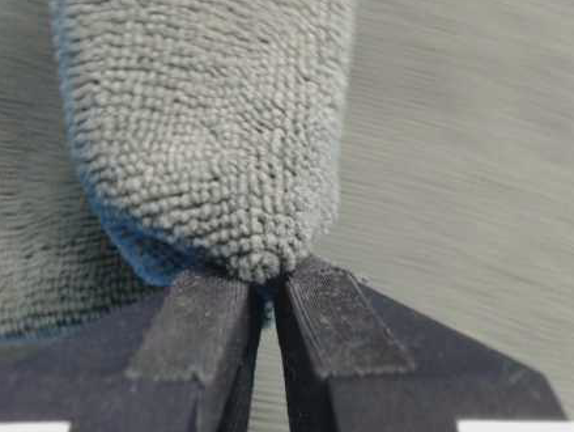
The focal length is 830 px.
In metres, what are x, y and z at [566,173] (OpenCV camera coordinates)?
(0.073, -0.011, 0.220)

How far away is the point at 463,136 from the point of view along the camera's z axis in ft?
0.73

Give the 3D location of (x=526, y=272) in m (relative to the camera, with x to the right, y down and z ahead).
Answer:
(0.061, 0.014, 0.213)

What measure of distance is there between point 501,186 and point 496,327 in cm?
3.7

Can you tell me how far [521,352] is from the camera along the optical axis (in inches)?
8.12

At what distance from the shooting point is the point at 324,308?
0.11m

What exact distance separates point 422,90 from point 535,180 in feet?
0.12

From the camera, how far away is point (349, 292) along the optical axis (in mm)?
112

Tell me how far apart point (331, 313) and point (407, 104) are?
5.19 inches

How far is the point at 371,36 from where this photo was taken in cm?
23.2

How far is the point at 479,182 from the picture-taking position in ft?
0.72

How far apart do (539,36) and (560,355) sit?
0.287ft

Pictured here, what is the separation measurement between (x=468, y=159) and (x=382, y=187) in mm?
25

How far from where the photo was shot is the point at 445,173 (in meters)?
0.22

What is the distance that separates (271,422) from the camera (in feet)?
0.64

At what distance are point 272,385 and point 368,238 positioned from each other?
4.5cm

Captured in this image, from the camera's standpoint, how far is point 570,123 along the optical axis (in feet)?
0.74

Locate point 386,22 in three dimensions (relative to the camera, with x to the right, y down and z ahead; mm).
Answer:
(27, -53, 233)
